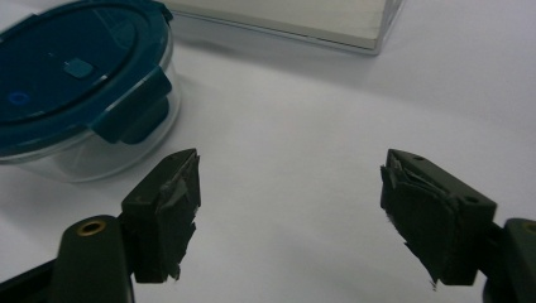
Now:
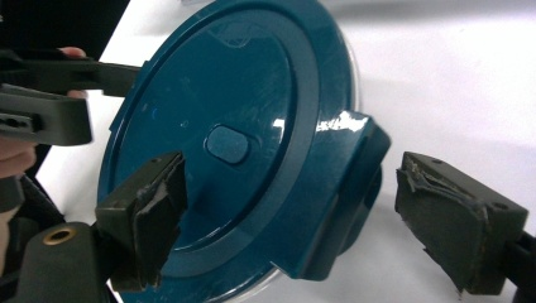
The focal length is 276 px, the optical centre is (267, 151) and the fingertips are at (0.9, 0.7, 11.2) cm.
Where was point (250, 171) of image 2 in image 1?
[89, 83]
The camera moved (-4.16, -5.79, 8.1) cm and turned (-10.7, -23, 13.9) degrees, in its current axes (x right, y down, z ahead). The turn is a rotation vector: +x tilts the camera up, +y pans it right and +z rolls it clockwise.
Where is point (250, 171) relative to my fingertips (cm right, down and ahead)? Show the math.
Same point in image 1: (89, 83)
Lens distortion: small
Without the rotation = (89, 83) rotated by (10.7, 23, -13.9) degrees = (199, 69)
Parallax in y = 69 - 171 = -102 px
Pixels from centre = 69 - 151 = -82 px
Depth = (focal length * move down - pixels from centre * move ahead) / parallax = (276 * (-5.79) - (-82) * 8.1) / (-102) = (-1598.04 - (-664.2)) / (-102) = -933.84 / (-102) = 9.2 cm
Right of the camera = (x - centre x) * depth / focal length = (250 - 267) * 9.2 / 276 = -0.6 cm
Down from the camera = (y - centre y) * depth / focal length = (171 - 151) * 9.2 / 276 = 0.7 cm
Offset = (right, down, depth) - fingertips = (-0.6, 0.7, 9.2) - (0.9, 0.7, 11.2) = (-1.5, 0.0, -2.0) cm
Between the fingers? yes
